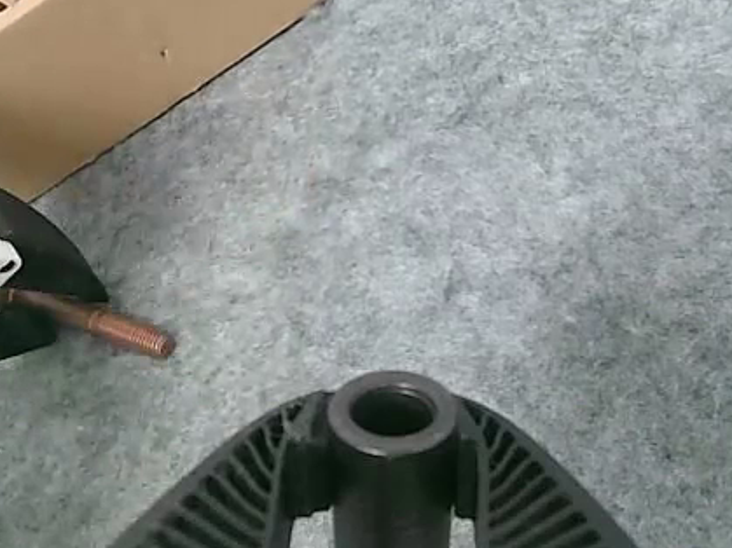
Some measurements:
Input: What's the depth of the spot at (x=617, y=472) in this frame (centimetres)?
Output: In camera coordinates, the spot at (x=617, y=472) has a depth of 21.4 cm.
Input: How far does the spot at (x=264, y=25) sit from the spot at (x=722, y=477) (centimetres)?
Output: The estimated distance from the spot at (x=264, y=25) to the spot at (x=722, y=477) is 23.8 cm.
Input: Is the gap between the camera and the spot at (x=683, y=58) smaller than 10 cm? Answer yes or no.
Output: no
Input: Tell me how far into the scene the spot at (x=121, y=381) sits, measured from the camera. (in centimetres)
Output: The camera sees the spot at (x=121, y=381) at a depth of 28.1 cm.
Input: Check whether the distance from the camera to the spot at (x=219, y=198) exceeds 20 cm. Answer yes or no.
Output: yes
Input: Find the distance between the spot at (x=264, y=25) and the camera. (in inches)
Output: From the lens, the spot at (x=264, y=25) is about 12.7 in away.
